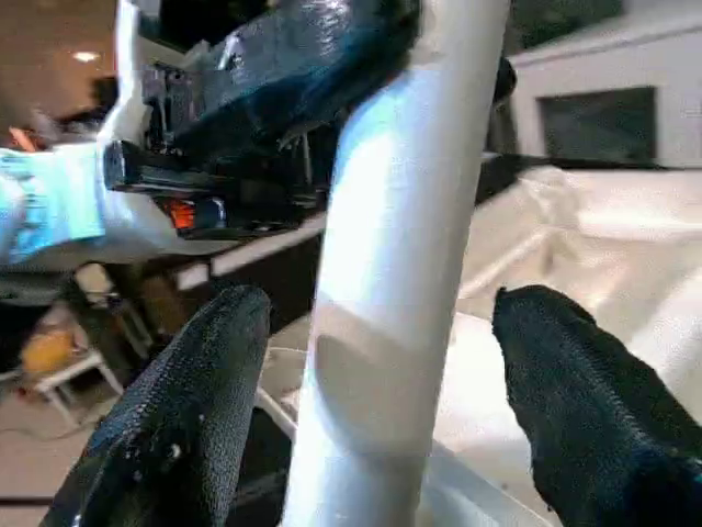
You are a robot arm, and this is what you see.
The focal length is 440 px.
Weighing the point at (182, 381) against the leg at pixel (395, 276) for camera distance, the nearer is the point at (182, 381).
Weighing the point at (397, 180) against the point at (138, 406) for camera distance, the nearer is the point at (138, 406).
Weighing the point at (215, 322) against the point at (485, 313) for camera distance, the nearer is the point at (215, 322).
The distance of the point at (229, 335) from the point at (485, 313) is about 38.1 centimetres.
The camera is separated from the point at (229, 335) by 7.9 centimetres.
